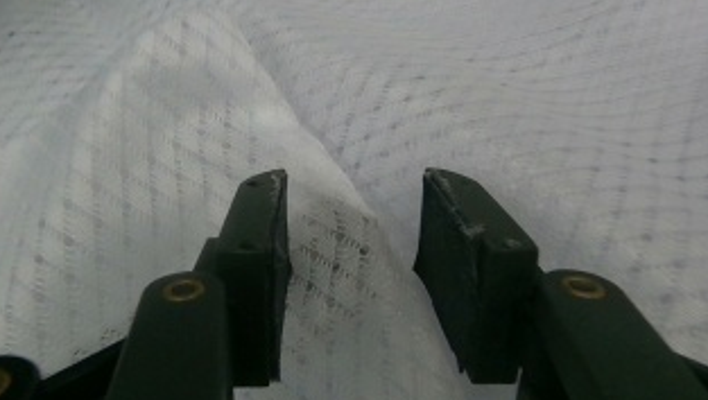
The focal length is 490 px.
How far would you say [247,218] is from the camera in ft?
0.264

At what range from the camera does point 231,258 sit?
7.1 centimetres

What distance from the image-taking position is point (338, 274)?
98mm

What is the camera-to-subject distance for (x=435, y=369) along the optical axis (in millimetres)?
91

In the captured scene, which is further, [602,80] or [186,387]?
[602,80]

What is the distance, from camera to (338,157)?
4.70 inches

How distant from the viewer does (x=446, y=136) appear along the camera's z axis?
11.3cm

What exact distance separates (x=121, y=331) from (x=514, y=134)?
111 millimetres

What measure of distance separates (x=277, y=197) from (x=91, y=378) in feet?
0.136

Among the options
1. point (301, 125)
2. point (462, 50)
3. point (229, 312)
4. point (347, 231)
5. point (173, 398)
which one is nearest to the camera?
point (173, 398)

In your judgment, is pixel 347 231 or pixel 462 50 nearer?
pixel 347 231

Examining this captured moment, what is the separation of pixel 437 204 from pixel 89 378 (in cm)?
6.1

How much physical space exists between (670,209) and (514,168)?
4.2 cm

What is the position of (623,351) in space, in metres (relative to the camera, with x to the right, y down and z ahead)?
(0.032, 0.018, 0.061)

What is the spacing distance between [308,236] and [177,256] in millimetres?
34

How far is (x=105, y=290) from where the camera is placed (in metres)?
0.112

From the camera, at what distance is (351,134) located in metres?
0.122

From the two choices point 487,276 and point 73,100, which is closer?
point 487,276

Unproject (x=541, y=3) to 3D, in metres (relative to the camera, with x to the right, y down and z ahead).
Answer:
(0.059, -0.063, 0.159)

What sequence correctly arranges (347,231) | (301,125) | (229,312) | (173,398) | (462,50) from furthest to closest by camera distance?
(462,50) > (301,125) > (347,231) > (229,312) > (173,398)

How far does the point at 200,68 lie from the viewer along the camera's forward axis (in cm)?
14.2

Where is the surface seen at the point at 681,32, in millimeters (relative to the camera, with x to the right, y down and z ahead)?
(94, -48, 146)

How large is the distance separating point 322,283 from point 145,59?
9.4 cm
